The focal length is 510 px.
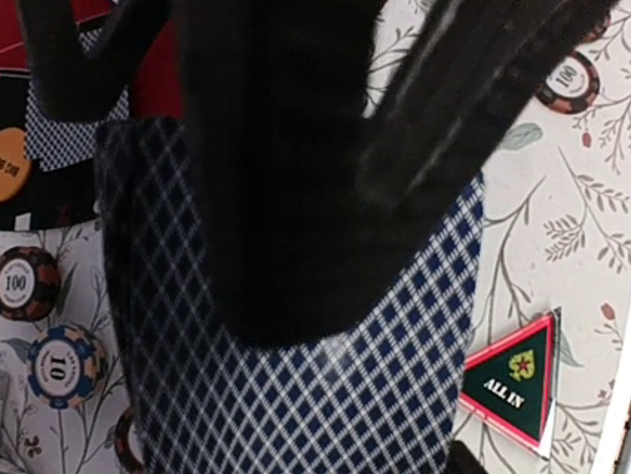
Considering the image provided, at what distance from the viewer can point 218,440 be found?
0.231 feet

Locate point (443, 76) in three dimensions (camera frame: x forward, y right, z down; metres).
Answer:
(0.042, 0.011, -0.014)

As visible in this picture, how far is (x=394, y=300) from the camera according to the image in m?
0.074

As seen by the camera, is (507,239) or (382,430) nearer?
(382,430)

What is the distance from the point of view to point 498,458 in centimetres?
20.0

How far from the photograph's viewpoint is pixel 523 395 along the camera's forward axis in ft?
0.663

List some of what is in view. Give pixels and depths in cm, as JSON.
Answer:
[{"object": "cards", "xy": [294, 440], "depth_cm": 7.3}]

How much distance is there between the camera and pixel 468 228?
74 millimetres

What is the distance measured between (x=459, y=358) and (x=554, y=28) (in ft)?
0.173

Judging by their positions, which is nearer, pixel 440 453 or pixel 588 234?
pixel 440 453

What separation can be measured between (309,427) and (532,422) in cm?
16.7

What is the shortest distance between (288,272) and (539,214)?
0.698 feet

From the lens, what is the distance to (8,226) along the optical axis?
258 millimetres

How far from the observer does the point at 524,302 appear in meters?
0.215

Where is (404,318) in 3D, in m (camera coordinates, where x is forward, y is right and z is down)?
(0.075, 0.013, 0.012)

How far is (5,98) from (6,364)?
6.72 inches

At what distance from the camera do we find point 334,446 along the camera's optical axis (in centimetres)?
7.5

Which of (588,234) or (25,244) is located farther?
(25,244)
